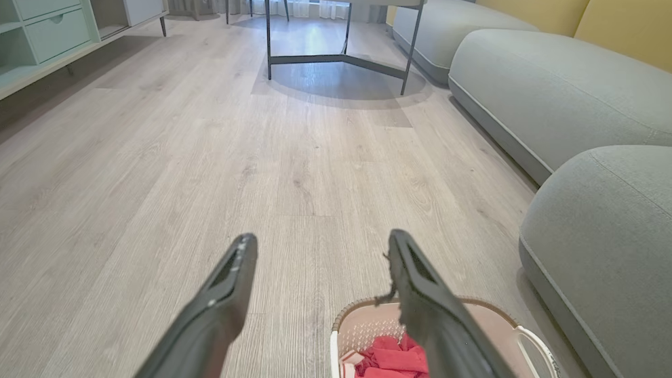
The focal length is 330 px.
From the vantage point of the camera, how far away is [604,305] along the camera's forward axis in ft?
1.688

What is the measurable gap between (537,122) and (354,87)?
979 millimetres

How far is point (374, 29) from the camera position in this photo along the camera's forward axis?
10.270 ft

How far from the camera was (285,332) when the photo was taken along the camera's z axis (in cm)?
61.7

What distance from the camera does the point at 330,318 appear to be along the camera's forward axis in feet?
2.136

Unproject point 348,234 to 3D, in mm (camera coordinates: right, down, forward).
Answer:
(32, 116, 855)

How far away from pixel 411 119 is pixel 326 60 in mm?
650

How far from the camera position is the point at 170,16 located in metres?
2.963

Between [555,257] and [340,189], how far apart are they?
1.903 feet

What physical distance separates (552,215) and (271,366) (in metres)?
0.595

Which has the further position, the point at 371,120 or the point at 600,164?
the point at 371,120

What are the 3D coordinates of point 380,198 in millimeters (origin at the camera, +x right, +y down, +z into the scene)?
(133, 27, 997)

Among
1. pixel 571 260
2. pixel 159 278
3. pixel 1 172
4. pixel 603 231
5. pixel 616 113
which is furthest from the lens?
pixel 1 172

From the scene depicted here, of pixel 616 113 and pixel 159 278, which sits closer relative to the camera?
pixel 159 278

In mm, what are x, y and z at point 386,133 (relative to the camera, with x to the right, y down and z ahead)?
(204, -231, 1366)

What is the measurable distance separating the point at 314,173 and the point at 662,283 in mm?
847

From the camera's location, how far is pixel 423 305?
78mm

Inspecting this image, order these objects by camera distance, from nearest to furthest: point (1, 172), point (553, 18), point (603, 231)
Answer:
point (603, 231) < point (1, 172) < point (553, 18)

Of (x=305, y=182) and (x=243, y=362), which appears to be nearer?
(x=243, y=362)

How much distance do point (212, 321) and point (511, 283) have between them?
0.833 metres

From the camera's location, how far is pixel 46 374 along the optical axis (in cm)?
51.9

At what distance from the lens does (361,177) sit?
1.084 meters

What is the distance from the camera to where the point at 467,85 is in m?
1.527
